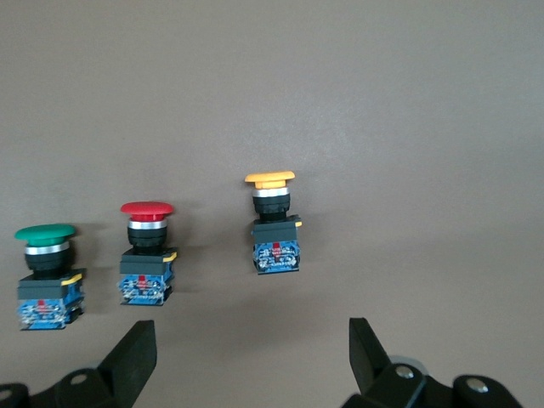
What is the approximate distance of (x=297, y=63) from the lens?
0.885 ft

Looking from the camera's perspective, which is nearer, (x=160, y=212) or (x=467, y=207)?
(x=160, y=212)

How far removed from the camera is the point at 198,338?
0.282 metres

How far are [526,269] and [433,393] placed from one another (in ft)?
0.846

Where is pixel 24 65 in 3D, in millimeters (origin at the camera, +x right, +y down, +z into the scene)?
(-200, -112, 261)

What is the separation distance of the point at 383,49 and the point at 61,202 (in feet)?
0.971

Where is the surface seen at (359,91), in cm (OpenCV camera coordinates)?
(7.1, -9.5, 27.3)

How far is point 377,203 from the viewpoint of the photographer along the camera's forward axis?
281 millimetres

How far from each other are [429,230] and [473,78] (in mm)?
134

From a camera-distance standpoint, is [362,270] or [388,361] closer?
[388,361]

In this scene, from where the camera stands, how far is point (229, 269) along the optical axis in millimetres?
280

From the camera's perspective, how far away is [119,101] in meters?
0.267

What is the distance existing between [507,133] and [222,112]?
0.802 feet

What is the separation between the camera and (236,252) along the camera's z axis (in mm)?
280

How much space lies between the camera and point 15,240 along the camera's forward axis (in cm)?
27.0

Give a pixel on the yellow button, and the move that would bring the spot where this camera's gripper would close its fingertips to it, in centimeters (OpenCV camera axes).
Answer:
(272, 230), offset (1.0, -4.0, 9.1)

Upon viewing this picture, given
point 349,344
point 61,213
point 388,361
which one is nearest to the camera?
point 388,361

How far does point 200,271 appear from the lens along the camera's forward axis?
0.916 ft
